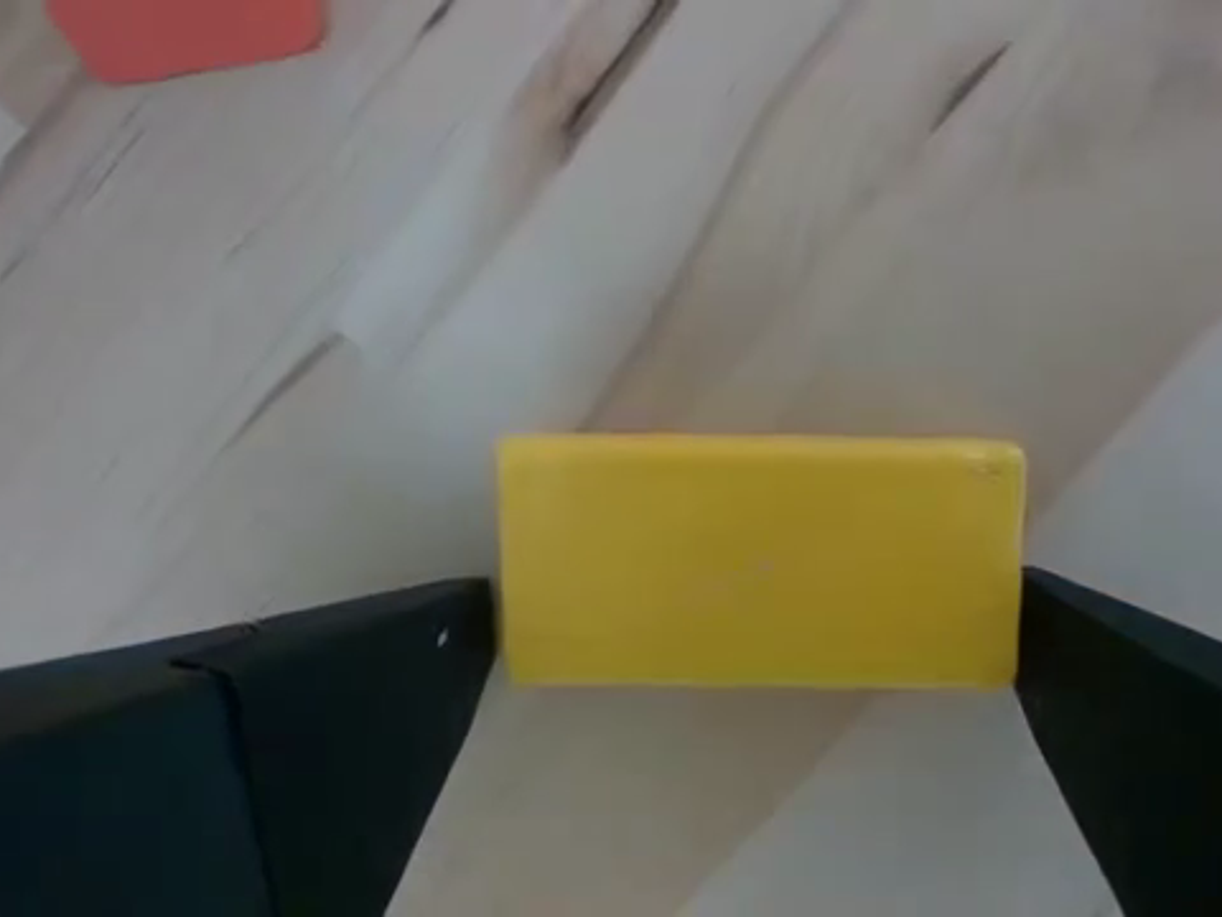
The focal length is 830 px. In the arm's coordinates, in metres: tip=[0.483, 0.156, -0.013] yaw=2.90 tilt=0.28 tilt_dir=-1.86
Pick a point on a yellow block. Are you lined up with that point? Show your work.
Yellow block: at (759, 561)
Where the gripper would land: (736, 611)
Error right in the picture: about 0.000 m
Error up in the picture: about 0.011 m
Picture right, in the arm's axes = (cos(yaw), sin(yaw)) = (cos(2.90), sin(2.90)) = (-0.971, 0.239)
Picture up, in the arm's axes = (-sin(yaw), cos(yaw)) = (-0.239, -0.971)
Move = error right * picture right + error up * picture up = 0.000 * (-0.971, 0.239) + 0.011 * (-0.239, -0.971) = (-0.003, -0.011) m
Goal = tip + move = (0.483, 0.156) + (-0.003, -0.011) = (0.480, 0.145) m
Distance to move = sqrt((-0.003)^2 + (-0.011)^2) = 0.011 m
Lined up (within 0.02 m)? 0.011 < 0.02, so yes
